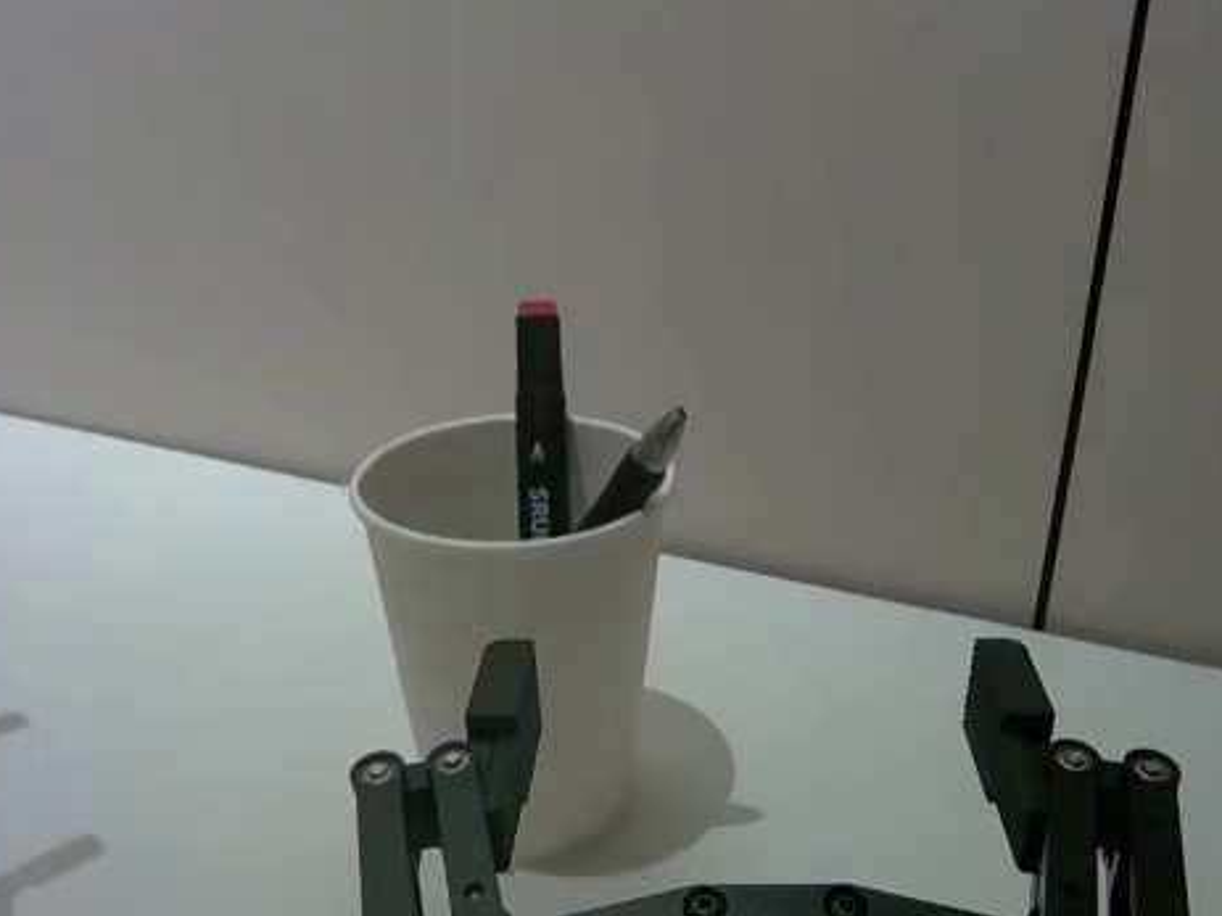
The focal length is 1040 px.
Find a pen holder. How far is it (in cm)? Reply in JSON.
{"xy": [434, 494], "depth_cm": 31.5}
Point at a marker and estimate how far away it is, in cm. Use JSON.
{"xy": [640, 473], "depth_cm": 26.6}
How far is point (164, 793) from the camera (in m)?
0.329
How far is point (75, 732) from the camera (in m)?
0.356
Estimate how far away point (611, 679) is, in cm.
28.7
